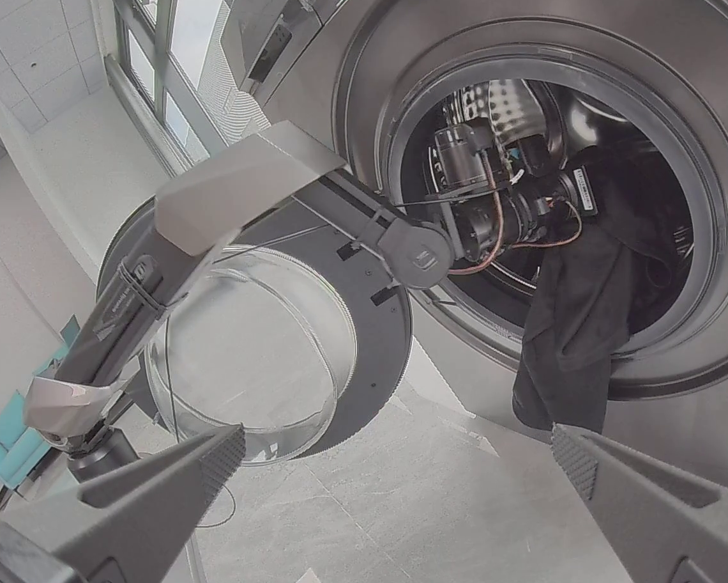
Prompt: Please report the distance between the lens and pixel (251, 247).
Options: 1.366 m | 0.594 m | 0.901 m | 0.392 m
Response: 0.392 m

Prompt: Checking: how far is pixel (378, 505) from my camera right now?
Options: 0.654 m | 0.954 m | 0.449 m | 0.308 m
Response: 0.654 m

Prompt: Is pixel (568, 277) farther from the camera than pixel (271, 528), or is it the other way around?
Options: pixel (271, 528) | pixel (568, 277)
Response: pixel (271, 528)

